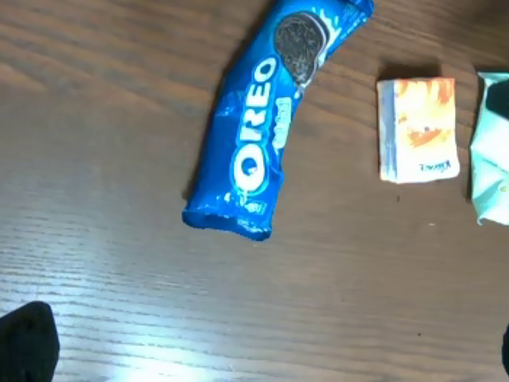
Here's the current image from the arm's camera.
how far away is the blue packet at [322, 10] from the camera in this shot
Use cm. approx. 30.3 cm
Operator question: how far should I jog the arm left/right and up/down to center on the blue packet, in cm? right by 2.8 cm, up by 2.7 cm
